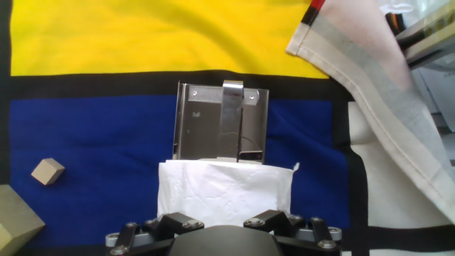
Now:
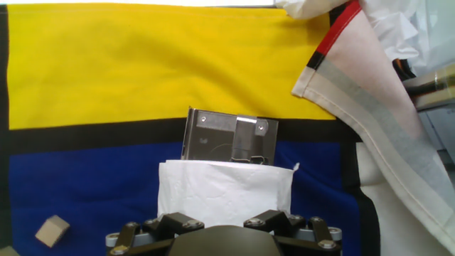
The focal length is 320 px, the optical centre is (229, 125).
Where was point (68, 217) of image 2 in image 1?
[64, 159]
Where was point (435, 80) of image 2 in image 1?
[424, 26]
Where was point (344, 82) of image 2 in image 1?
[337, 38]
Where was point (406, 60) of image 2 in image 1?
[400, 15]
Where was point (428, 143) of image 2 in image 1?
[417, 95]
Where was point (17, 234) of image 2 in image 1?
[15, 175]
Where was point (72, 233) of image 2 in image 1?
[67, 174]
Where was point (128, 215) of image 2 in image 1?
[121, 162]
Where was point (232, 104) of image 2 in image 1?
[225, 60]
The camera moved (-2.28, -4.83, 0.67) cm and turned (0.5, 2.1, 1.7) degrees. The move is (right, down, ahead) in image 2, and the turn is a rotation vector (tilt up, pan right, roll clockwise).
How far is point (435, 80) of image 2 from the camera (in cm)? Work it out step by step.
In image 1: (424, 26)
Lens distortion: small
Corrected for the turn = (424, 26) rotated by (-0.5, -2.1, -1.7) degrees = (405, 26)
Disparity in y = 26 − 80 = -54 px
Pixels from centre = 26 − 125 = -99 px
Depth = (focal length × move down − pixels from centre × move ahead) / disparity = (320 × (-4.83) − (-99) × 0.67) / (-54) = (-1545.6 − (-66.33)) / (-54) = -1479.27 / (-54) = 27.4 cm
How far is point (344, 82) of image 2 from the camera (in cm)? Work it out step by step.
In image 1: (337, 38)
Lens distortion: small
Corrected for the turn = (337, 38) rotated by (-0.5, -2.1, -1.7) degrees = (321, 39)
Disparity in y = 39 − 82 = -43 px
Pixels from centre = 39 − 125 = -86 px
Depth = (focal length × move down − pixels from centre × move ahead) / disparity = (320 × (-4.83) − (-86) × 0.67) / (-43) = (-1545.6 − (-57.62)) / (-43) = -1487.98 / (-43) = 34.6 cm
